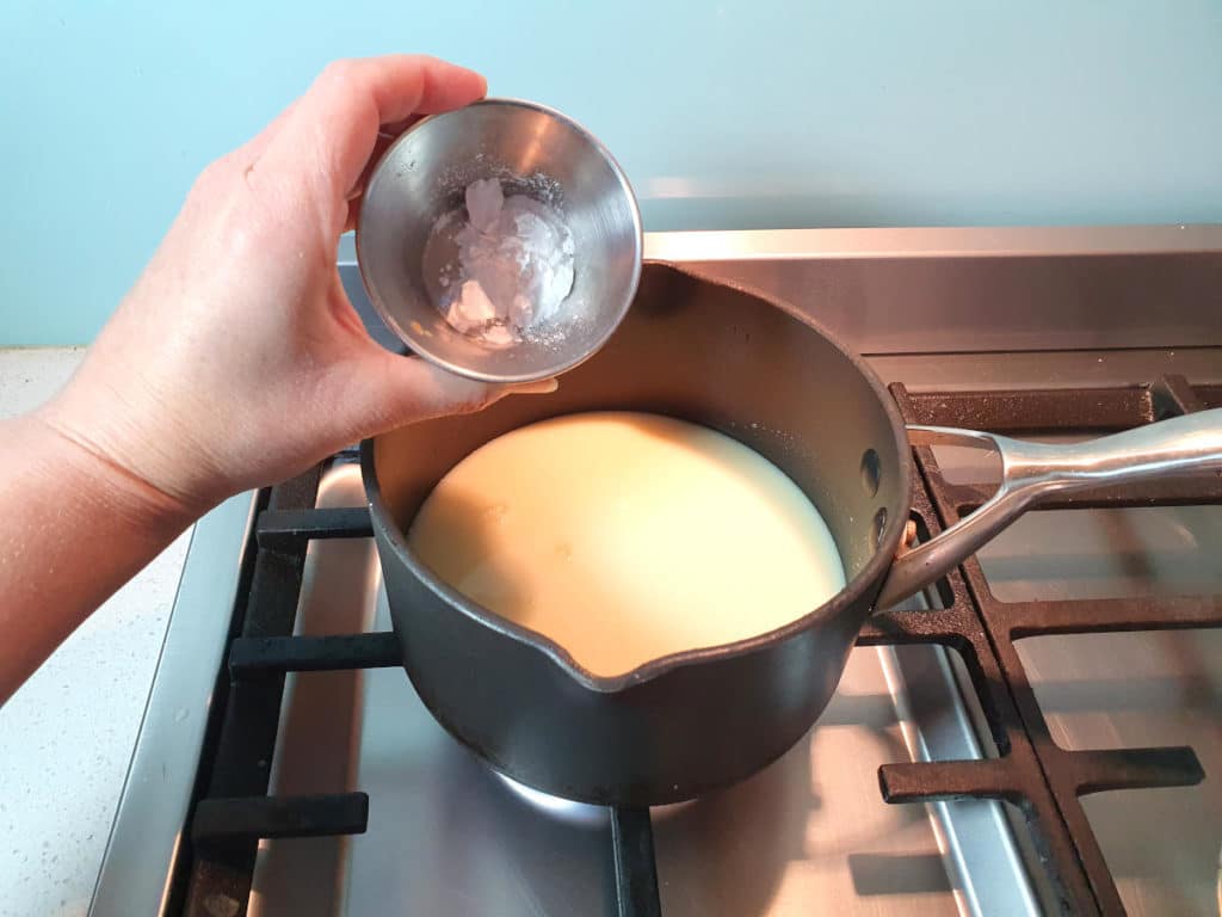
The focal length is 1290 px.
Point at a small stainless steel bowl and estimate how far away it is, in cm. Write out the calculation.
Position in the image: (525, 170)
Endpoints: (364, 195), (639, 268)
Size in pixels = sqrt((639 - 364)^2 + (268 - 195)^2) = 285 px
True size: about 6.9 cm
Distance from the camera = focal length * true size / size in pixels = 1290 * 6.9 / 285 = 31.2 cm
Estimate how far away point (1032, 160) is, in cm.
43.4
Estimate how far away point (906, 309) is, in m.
0.439
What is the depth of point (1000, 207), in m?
0.447
